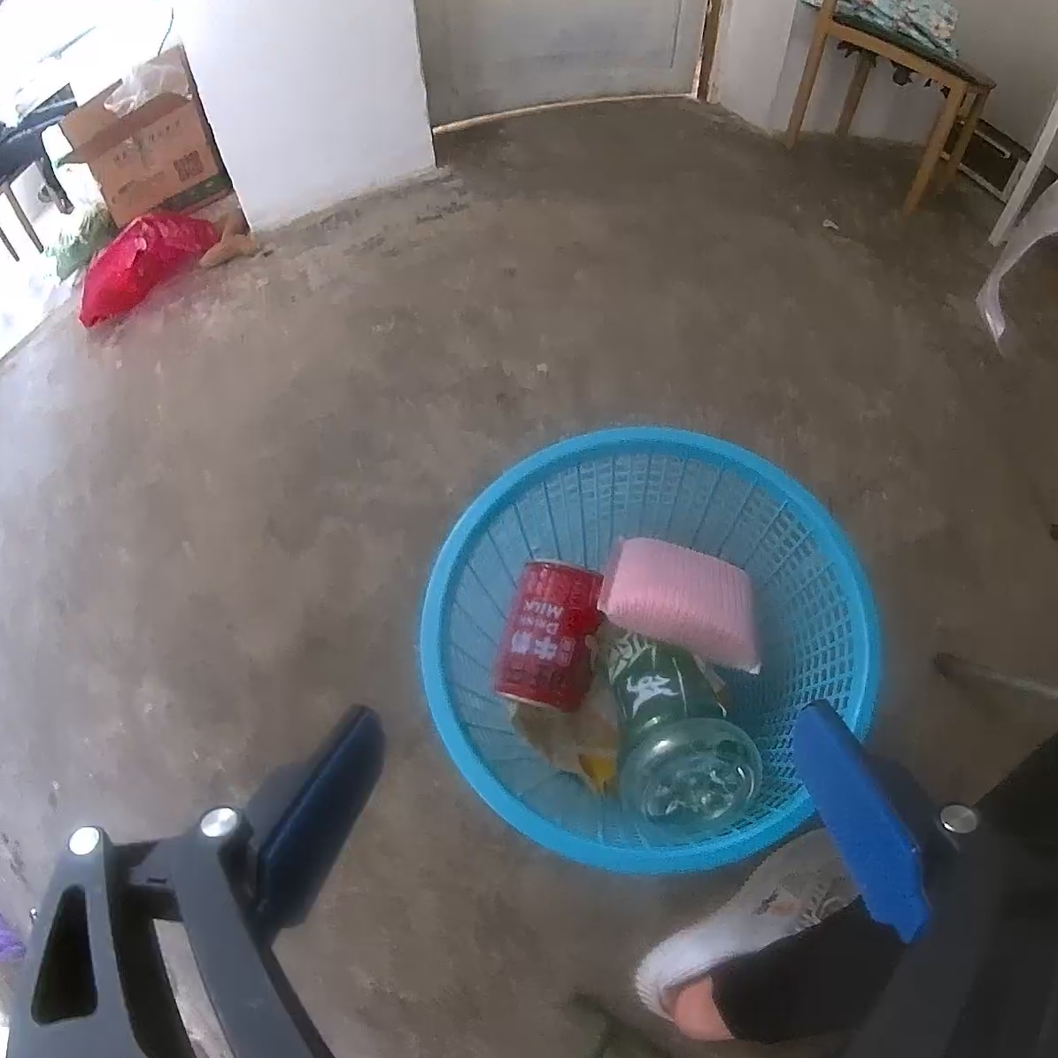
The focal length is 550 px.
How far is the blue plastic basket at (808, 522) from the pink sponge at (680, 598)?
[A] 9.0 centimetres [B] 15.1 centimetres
A
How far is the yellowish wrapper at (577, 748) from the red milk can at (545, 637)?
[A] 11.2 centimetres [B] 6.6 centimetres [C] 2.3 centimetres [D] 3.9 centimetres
A
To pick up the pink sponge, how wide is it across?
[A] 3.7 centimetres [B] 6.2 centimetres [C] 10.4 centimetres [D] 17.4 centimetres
C
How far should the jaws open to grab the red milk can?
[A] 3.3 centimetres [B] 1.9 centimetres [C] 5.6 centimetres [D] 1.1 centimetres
C
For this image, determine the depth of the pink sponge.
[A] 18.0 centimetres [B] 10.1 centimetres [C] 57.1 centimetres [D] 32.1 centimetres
D
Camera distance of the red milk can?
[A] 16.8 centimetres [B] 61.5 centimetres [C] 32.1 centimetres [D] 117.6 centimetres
C
